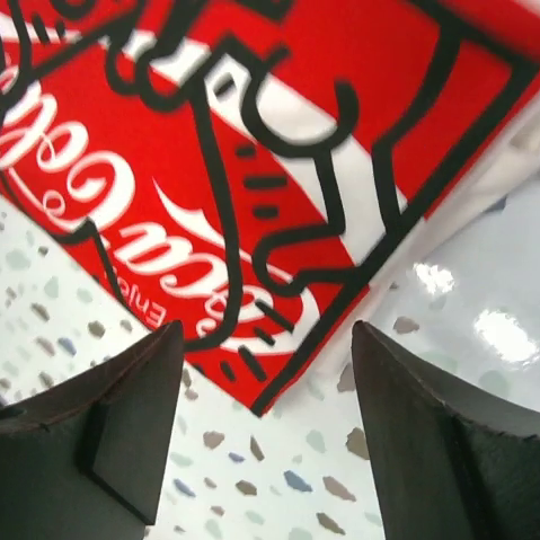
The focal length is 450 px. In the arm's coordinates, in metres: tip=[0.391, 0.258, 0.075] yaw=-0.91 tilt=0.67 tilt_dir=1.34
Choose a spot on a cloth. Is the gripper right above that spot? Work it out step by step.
Cloth: at (240, 160)
Going straight down, the gripper lands at: (314, 287)
Error right in the picture ≈ -0.031 m
Error up in the picture ≈ 0.051 m
Picture right, in the arm's axes = (cos(yaw), sin(yaw)) = (cos(-0.91), sin(-0.91)) = (0.614, -0.790)
Picture up, in the arm's axes = (-sin(yaw), cos(yaw)) = (0.790, 0.614)
Move = error right × picture right + error up × picture up = -0.031 × (0.614, -0.790) + 0.051 × (0.790, 0.614) = (0.021, 0.056) m
Goal = tip + move = (0.391, 0.258) + (0.021, 0.056) = (0.412, 0.314) m
Distance to move = √(0.021² + 0.056²) = 0.060 m
Lined up (within 0.02 m)? 0.060 ≥ 0.02, so no
